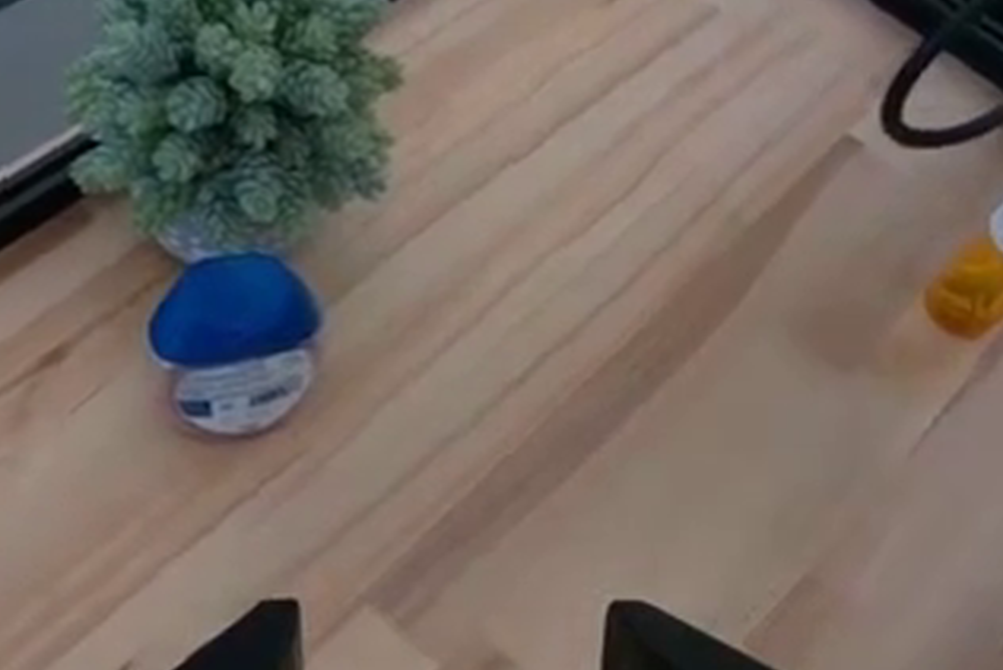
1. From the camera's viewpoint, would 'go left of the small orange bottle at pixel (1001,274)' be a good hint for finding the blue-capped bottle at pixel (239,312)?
yes
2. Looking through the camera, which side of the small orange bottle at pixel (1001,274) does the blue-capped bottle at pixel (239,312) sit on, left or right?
left
